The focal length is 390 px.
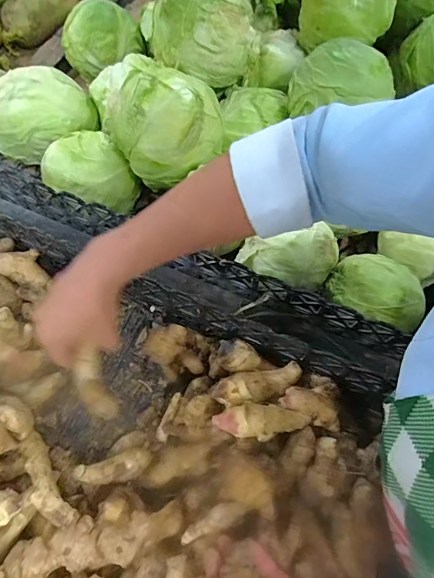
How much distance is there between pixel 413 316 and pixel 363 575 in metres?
0.275

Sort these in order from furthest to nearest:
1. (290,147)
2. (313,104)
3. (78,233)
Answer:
(78,233)
(313,104)
(290,147)

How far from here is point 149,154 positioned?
491mm

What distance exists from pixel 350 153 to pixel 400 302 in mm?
247

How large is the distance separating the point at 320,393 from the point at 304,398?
19 millimetres

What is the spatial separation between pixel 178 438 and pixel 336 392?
0.190 metres

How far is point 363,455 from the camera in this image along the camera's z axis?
46.3 centimetres

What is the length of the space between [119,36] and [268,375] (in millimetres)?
620

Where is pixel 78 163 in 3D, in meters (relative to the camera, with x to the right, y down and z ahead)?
(-0.183, -0.166, 0.518)

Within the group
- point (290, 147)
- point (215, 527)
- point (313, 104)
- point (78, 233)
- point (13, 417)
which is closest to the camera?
point (290, 147)

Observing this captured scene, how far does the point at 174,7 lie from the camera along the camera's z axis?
554 millimetres

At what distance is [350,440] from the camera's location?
0.475 meters

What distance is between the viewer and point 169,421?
0.472 metres

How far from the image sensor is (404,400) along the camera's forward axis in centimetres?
26.5

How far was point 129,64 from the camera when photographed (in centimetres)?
59.1

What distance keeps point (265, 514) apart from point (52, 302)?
28.4 centimetres

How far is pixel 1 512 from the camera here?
0.389 m

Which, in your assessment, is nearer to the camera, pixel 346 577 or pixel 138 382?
pixel 346 577

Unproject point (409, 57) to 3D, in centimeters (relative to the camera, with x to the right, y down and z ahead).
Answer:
(29.2, -35.3, 58.2)

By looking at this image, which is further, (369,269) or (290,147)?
(369,269)

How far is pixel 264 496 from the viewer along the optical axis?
376 mm

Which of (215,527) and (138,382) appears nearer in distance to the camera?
(215,527)

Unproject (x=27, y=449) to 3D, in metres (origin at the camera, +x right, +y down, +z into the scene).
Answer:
(-0.212, 0.179, 0.447)
